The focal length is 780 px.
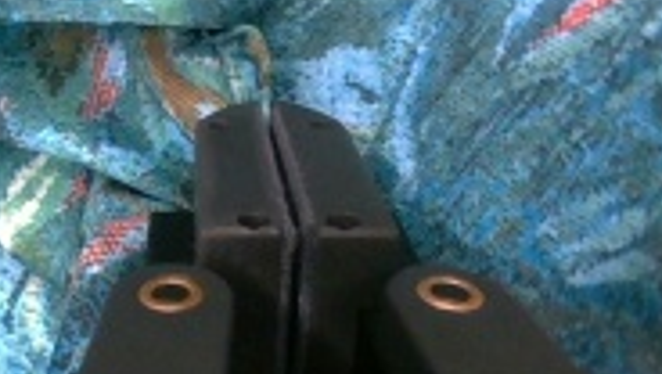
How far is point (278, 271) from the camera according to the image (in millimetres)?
82

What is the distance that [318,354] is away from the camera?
84mm

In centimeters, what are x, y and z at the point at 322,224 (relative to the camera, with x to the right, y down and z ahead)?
(-0.1, 0.4, 8.2)

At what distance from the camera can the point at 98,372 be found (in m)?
0.062

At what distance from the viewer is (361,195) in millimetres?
89

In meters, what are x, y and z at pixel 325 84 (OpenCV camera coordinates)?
(-0.001, -0.016, 0.120)

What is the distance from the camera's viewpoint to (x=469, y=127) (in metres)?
0.106

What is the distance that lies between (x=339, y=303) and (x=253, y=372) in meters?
0.012

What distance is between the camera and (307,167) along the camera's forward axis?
92 millimetres

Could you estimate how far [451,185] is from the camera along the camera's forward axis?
0.104m

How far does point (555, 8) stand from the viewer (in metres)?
0.107

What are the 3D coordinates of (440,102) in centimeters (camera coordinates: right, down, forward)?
(1.4, -1.2, 10.9)

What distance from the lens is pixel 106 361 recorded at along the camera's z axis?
0.064 metres
